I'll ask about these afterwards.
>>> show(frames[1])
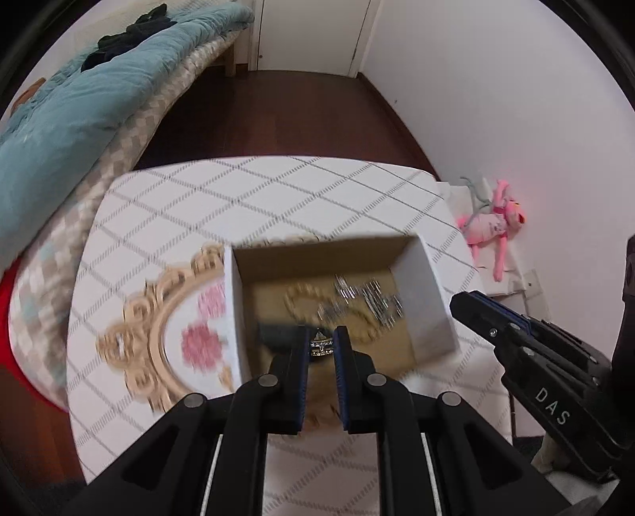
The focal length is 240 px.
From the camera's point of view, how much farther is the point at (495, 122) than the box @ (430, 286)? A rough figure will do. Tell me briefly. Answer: Looks like 15 in.
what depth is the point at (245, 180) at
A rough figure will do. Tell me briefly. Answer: Maybe 12 in.
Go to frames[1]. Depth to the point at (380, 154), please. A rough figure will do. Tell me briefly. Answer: About 44 in from the camera.
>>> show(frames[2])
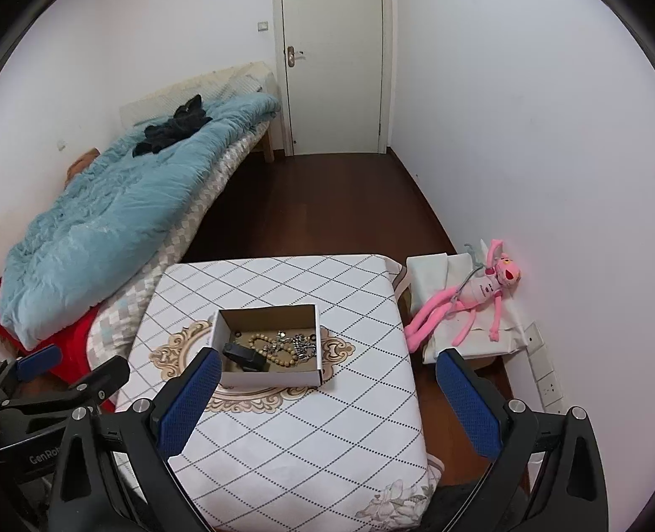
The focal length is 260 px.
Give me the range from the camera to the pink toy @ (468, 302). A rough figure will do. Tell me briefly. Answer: Roughly 30 in from the viewpoint.
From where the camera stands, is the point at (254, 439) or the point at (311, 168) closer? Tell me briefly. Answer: The point at (254, 439), I think.
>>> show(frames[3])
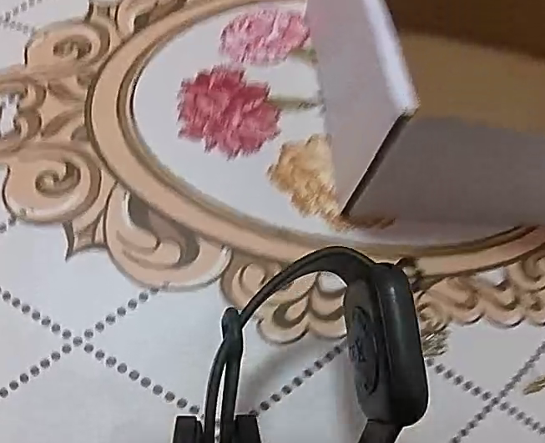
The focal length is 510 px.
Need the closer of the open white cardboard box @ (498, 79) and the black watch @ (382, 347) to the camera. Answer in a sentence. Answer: The black watch is closer.
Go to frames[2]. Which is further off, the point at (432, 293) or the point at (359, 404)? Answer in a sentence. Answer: The point at (432, 293) is further away.
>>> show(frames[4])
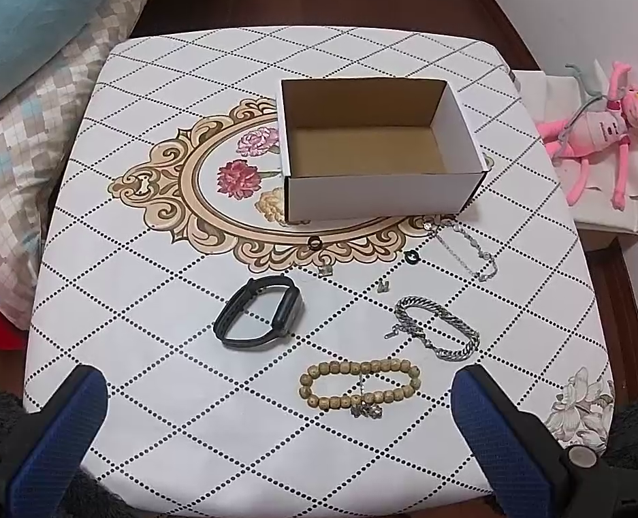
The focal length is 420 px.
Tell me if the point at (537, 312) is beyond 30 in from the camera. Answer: no
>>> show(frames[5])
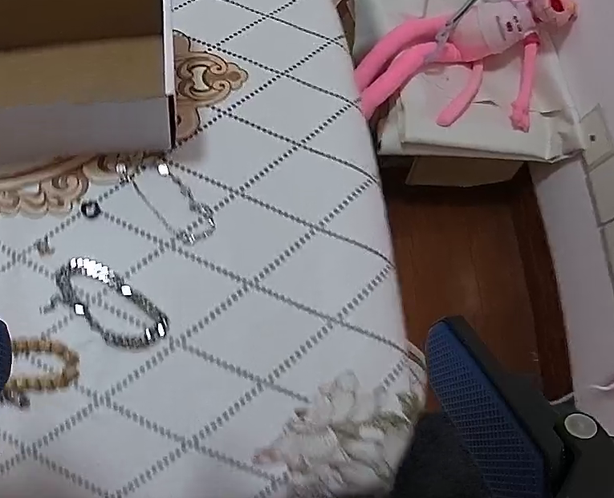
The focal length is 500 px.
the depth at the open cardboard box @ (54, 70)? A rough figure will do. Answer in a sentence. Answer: I'd estimate 13 in.
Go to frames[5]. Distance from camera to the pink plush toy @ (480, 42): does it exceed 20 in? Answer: yes
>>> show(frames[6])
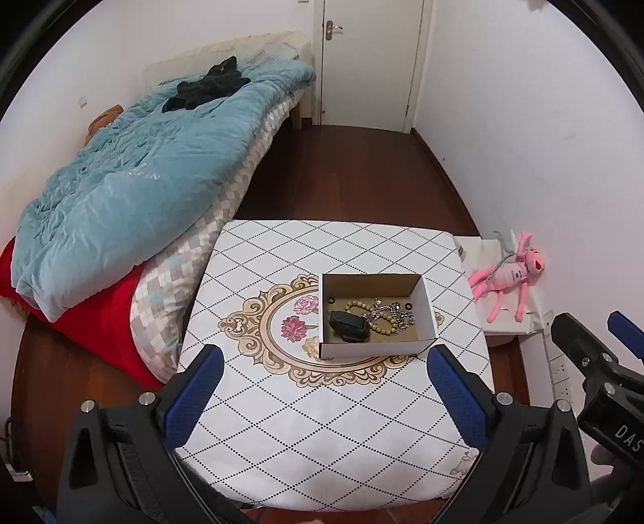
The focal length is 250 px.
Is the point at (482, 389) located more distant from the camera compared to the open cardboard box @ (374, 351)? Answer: no
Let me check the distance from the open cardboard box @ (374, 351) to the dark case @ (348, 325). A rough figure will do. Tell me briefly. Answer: roughly 2 in
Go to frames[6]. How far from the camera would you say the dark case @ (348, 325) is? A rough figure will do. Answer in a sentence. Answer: I'd say 14 in.
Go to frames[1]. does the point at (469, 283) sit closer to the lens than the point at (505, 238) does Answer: yes
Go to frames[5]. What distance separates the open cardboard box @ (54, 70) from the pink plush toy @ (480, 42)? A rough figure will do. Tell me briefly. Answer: About 26 in.
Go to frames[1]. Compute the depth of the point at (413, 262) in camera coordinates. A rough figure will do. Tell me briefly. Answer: Approximately 9 in.
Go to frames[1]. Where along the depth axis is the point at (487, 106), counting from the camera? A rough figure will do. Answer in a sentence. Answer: It's 23 in away.
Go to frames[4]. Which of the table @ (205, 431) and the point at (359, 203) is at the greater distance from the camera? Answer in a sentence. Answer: The point at (359, 203) is farther.
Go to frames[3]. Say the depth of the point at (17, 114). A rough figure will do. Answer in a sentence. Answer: I'd estimate 8 in.
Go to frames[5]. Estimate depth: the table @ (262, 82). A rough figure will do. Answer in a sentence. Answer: Its depth is about 15 in.
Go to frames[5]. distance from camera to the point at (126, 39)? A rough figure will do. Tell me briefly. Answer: 14 in, roughly.
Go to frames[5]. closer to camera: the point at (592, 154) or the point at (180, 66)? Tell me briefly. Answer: Should be the point at (180, 66).
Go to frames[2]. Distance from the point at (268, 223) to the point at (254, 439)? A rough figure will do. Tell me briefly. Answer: roughly 50 in
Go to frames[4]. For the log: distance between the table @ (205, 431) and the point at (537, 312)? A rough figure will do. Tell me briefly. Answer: About 12 in apart.
